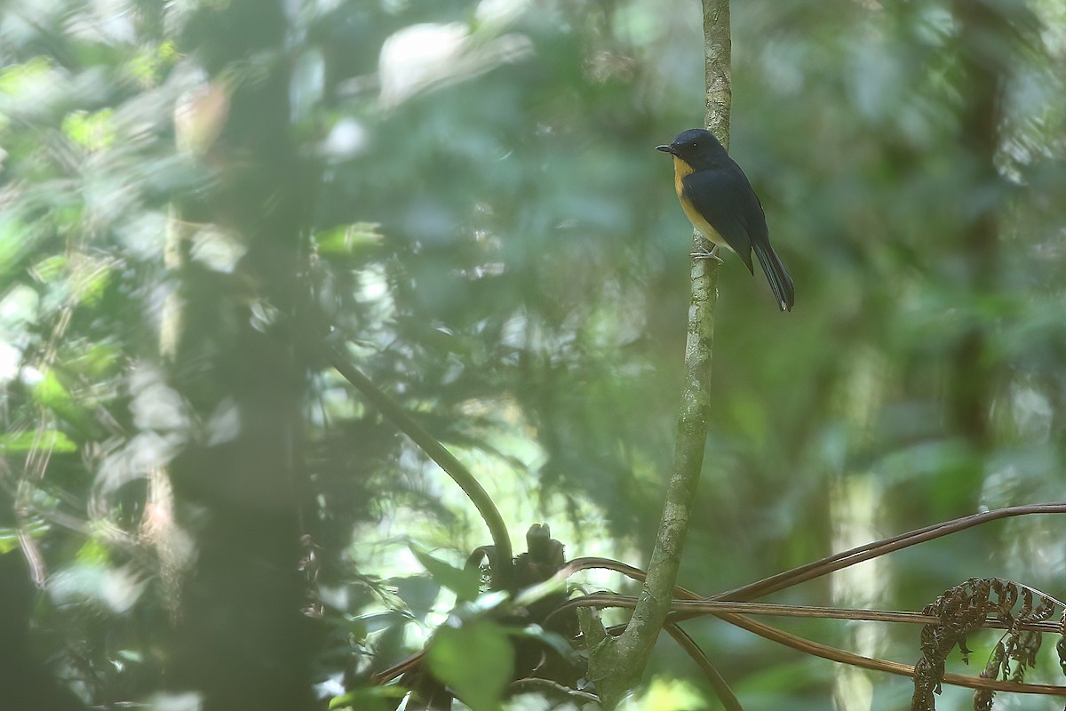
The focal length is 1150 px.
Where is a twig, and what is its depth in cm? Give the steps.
Position in the image: (438, 458)
Endpoints: (325, 345), (511, 571)
Size in the image = √((511 - 325)² + (571 - 345)²) = 293 px
True size ≈ 19.0 cm
Depth = focal length × true size / size in the image = 1150 × 19.0 / 293 = 74.6 cm
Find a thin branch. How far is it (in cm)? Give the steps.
Position in the image: (795, 611)
Endpoints: (565, 603), (1060, 628)
Size in the image = √((1060 - 565)² + (628 - 603)²) = 496 px
True size ≈ 30.6 cm
Depth = focal length × true size / size in the image = 1150 × 30.6 / 496 = 70.9 cm
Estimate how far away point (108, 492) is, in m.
0.884
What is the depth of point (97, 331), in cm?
92.3
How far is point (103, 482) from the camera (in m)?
0.891
